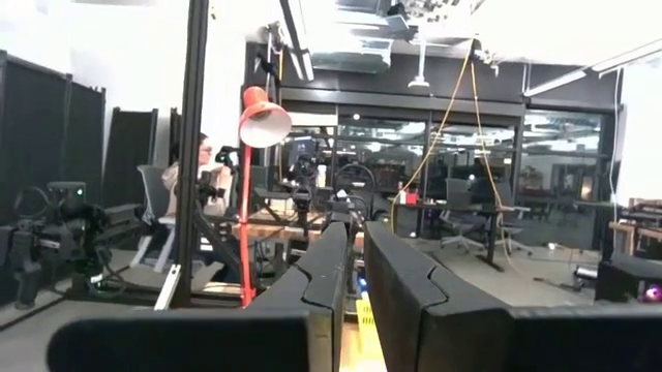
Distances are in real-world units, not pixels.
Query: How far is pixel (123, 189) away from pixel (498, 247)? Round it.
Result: approximately 4.7 m
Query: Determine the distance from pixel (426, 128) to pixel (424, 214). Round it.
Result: approximately 1.2 m
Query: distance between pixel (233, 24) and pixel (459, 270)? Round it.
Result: approximately 3.7 m
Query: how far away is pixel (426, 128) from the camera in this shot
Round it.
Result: approximately 4.5 m
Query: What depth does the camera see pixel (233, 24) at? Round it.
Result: approximately 3.4 m
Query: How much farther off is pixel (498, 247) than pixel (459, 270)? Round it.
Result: approximately 0.7 m
